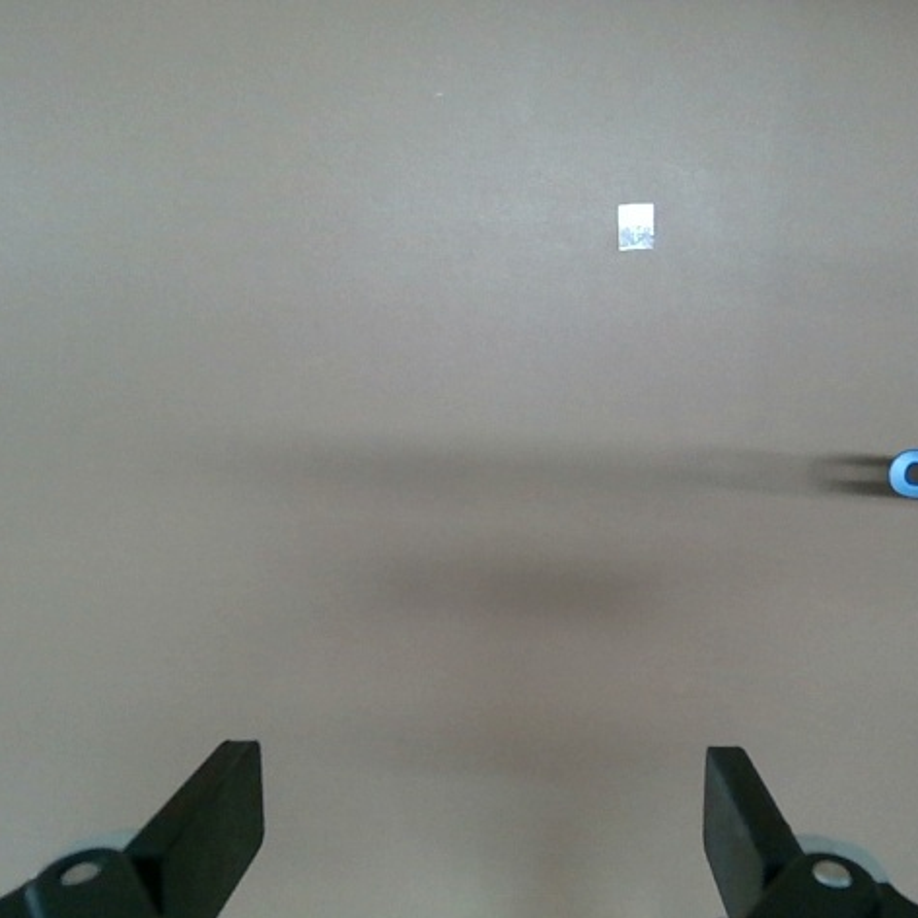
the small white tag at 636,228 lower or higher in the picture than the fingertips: higher
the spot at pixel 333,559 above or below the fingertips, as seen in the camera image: above
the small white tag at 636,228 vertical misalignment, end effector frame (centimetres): up: 20.1
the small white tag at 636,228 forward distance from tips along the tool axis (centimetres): 37.8
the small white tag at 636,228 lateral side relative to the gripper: right
